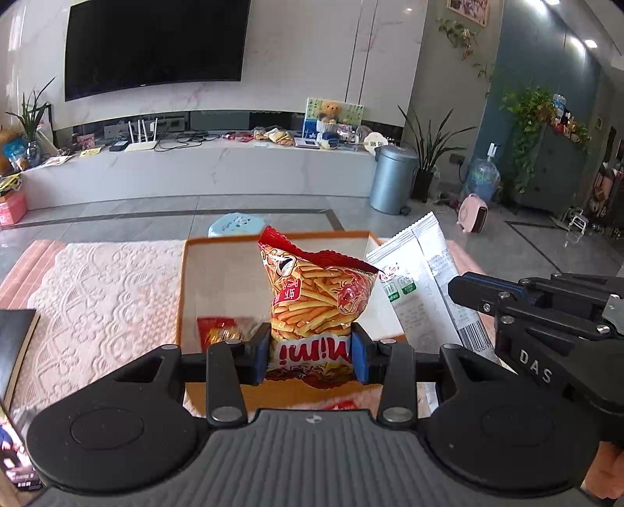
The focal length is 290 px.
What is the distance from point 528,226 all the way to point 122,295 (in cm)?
294.4

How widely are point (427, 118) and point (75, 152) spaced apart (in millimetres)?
2589

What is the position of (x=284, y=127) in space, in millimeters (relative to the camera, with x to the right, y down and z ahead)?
(-202, -920, 1856)

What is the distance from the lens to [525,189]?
2188mm

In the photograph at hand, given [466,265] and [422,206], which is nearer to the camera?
[466,265]

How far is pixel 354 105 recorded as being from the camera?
1.780m

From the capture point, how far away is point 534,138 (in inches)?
75.42

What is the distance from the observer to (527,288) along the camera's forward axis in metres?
0.141

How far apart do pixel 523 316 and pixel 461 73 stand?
247.2cm

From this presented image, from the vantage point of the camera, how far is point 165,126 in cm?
154.6

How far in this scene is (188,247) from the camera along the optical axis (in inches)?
15.71

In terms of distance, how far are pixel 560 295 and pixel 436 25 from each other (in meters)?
2.335

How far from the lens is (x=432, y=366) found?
0.302ft

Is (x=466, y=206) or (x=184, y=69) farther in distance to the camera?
(x=466, y=206)

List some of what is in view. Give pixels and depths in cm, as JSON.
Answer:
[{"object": "chip bag", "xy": [316, 300], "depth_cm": 14.3}]

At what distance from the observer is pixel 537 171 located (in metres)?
2.076

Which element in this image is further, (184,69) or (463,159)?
(463,159)

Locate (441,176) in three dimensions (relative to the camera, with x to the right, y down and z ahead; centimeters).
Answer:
(111.8, -74.1, 231.5)
